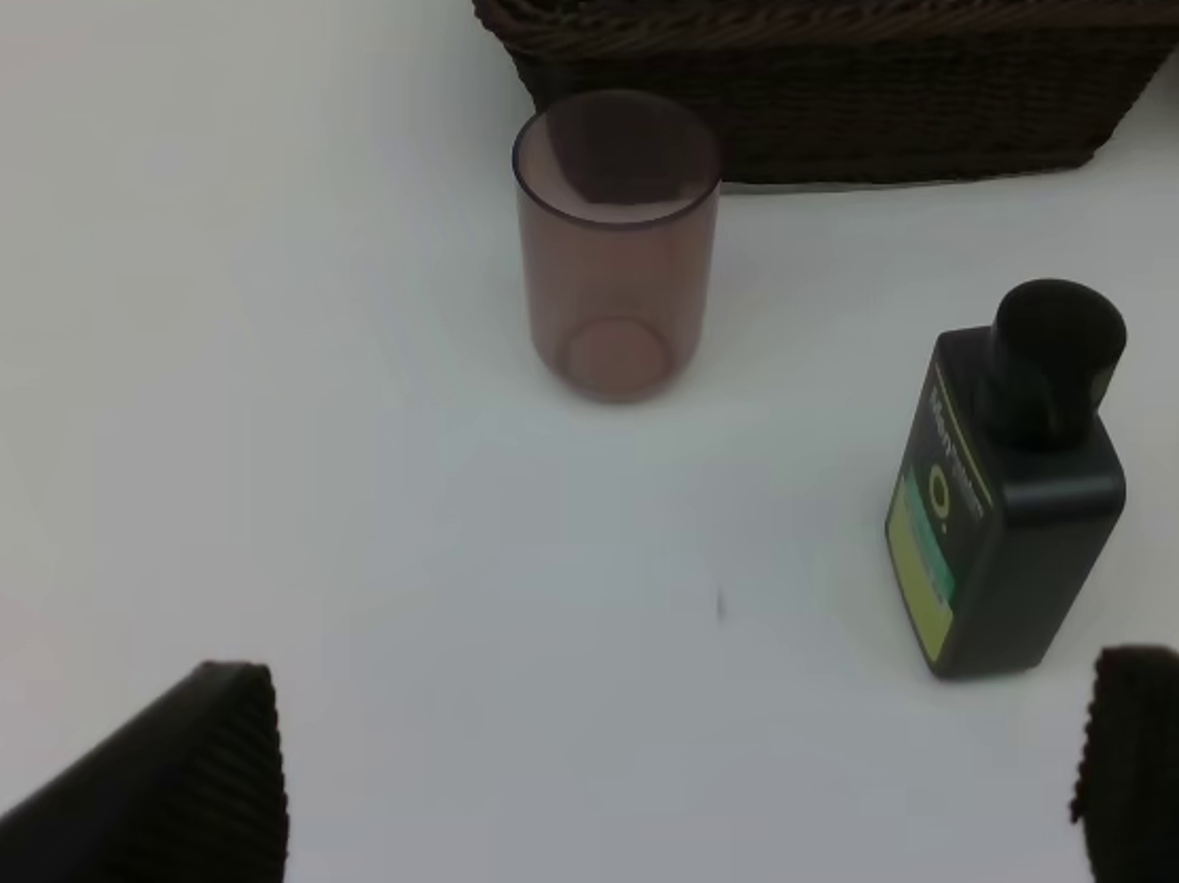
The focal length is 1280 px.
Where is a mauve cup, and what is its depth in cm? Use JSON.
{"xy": [619, 168], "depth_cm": 43.7}
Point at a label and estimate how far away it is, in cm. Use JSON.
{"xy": [942, 500], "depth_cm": 37.3}
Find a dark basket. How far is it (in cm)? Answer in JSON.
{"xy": [862, 24], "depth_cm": 46.2}
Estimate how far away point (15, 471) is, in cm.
44.4
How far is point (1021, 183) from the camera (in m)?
0.56
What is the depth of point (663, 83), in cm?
47.8
